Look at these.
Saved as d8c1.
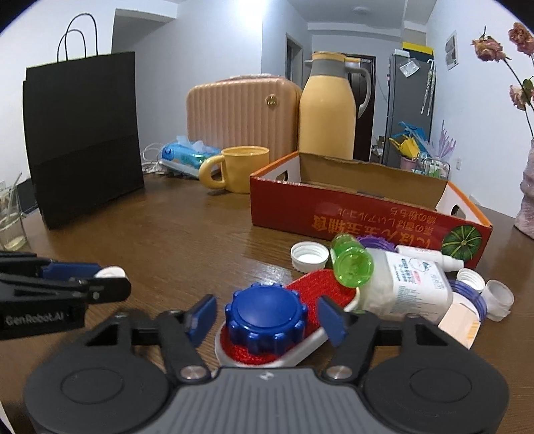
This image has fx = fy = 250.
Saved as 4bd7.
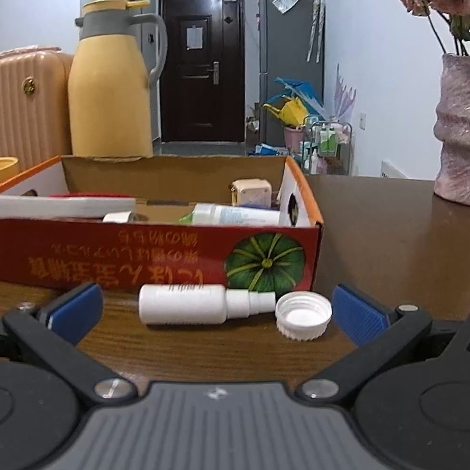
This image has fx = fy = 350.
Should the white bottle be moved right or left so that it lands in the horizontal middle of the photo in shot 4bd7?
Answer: right
